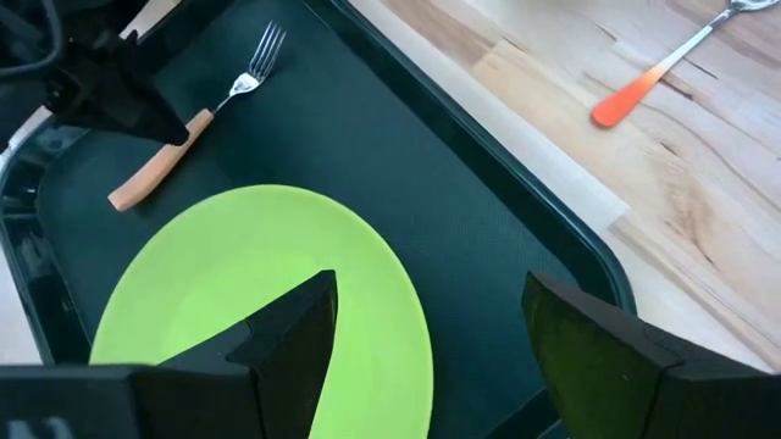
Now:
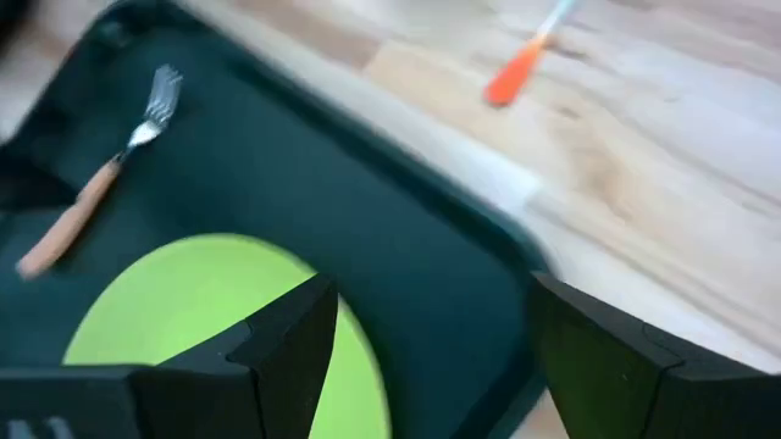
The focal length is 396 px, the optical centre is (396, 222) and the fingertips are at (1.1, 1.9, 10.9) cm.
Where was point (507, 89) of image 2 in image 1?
[616, 114]
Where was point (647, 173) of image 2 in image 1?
[741, 224]
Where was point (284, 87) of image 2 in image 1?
[385, 49]
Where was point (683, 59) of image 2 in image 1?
out of view
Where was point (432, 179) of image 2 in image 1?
[518, 172]
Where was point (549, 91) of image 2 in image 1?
[654, 124]
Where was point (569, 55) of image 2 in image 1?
[679, 93]
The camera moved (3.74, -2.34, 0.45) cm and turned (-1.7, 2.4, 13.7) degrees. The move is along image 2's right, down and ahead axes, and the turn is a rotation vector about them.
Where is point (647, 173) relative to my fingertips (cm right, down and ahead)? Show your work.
In image 1: (741, 224)
Lens distortion: small
Without the rotation = (741, 224) rotated by (1.7, -2.4, -13.7) degrees = (704, 135)
Shift in x = 704 − 647 = 57 px
Pixels from centre = 704 − 396 = 308 px
Depth = (focal length × move right − pixels from centre × move ahead) ÷ shift = (396 × 3.74 − 308 × 0.45) ÷ 57 = (1481.04 − 138.6) ÷ 57 = 1342.44 ÷ 57 = 23.6 cm
Right of the camera = (x − centre x) × depth ÷ focal length = (647 − 396) × 23.6 ÷ 396 = 15.0 cm
Down from the camera = (y − centre y) × depth ÷ focal length = (173 − 222) × 23.6 ÷ 396 = -2.9 cm
Offset = (right, down, depth) − fingertips = (15.0, -2.9, 23.6) − (1.1, 1.9, 10.9) = (13.9, -4.8, 12.7) cm
Between the fingers? no
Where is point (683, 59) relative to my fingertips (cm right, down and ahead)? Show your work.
In image 1: out of view, so can't triangulate
Depth by eye ≈ 23.4 cm
Right of the camera ≈ 17.2 cm
Down from the camera ≈ -9.8 cm
Offset = (right, down, depth) − fingertips = (17.2, -9.8, 23.4) − (1.1, 1.9, 10.9) = (16.1, -11.7, 12.5) cm
Between the fingers? no
